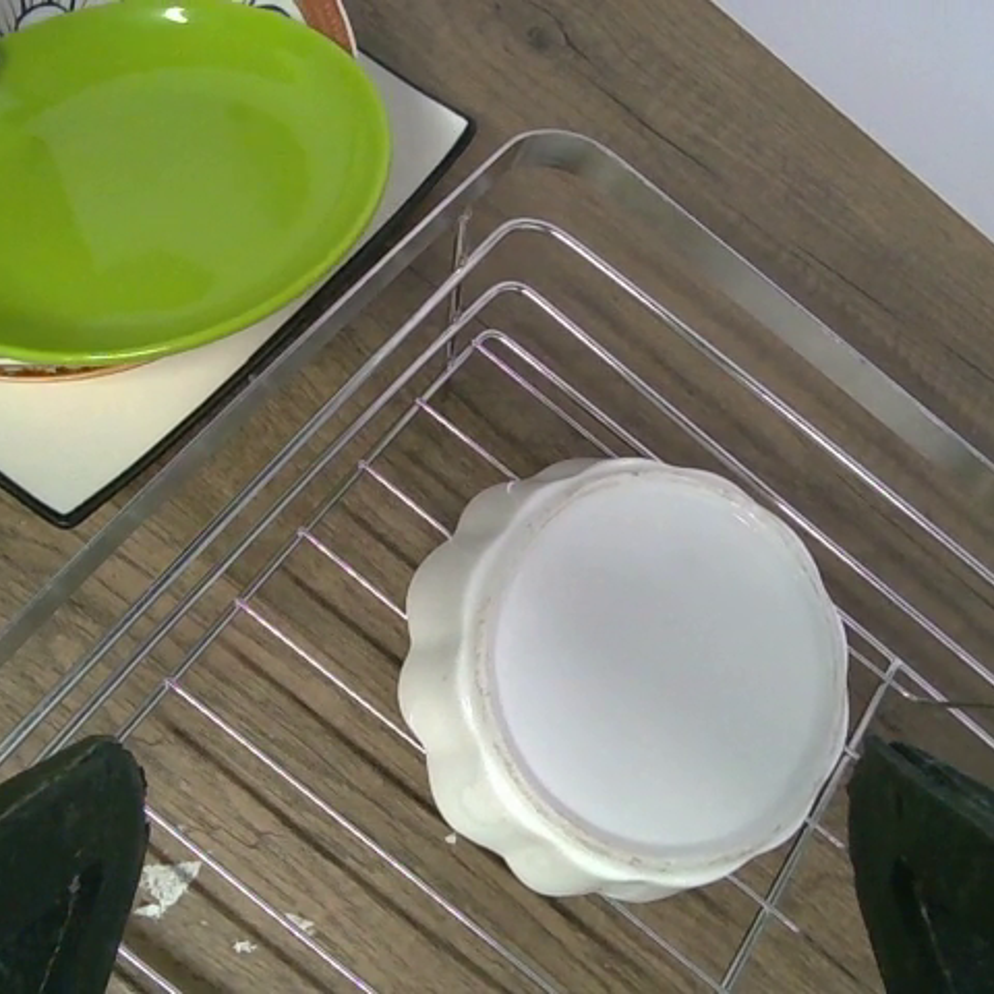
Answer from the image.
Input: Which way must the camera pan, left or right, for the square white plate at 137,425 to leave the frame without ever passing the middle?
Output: right
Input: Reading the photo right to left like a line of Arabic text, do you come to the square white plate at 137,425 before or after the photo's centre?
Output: after
